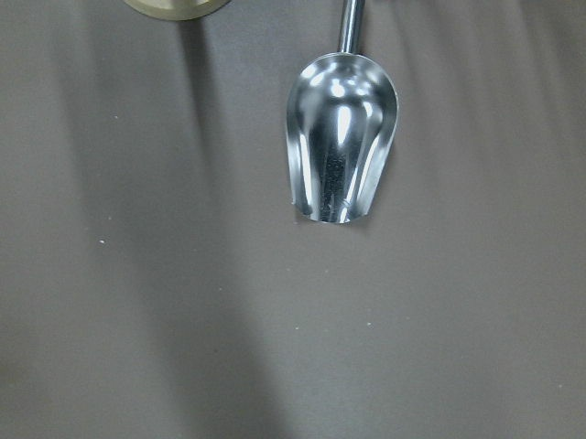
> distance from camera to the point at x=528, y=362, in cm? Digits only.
39.7
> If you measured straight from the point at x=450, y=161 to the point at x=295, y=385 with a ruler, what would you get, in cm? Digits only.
25.6
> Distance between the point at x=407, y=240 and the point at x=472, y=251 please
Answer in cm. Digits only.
6.1
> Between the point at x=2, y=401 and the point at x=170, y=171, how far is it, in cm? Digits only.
26.8
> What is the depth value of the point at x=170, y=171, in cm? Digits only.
39.9
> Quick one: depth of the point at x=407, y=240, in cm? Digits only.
39.8
